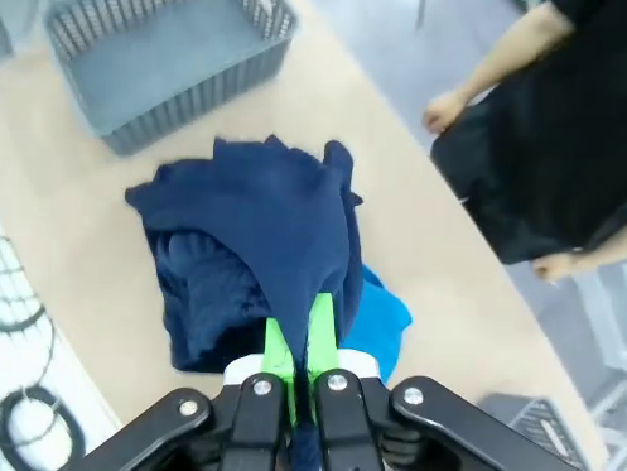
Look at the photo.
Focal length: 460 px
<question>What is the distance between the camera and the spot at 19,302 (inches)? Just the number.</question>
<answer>27</answer>
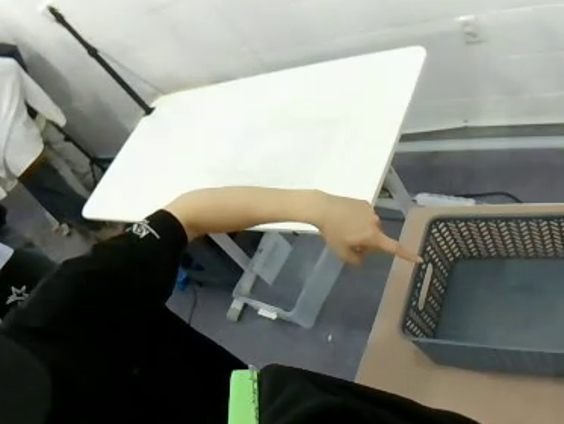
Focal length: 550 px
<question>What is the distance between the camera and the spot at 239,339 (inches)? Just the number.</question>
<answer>92</answer>
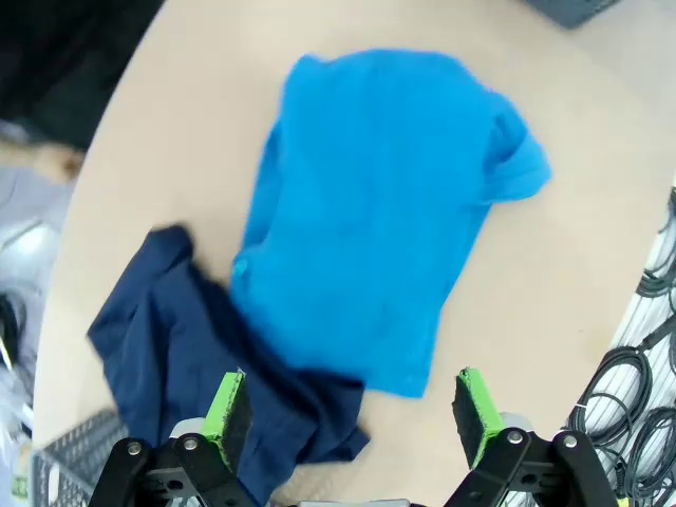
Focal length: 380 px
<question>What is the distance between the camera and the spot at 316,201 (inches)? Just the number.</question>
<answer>11</answer>
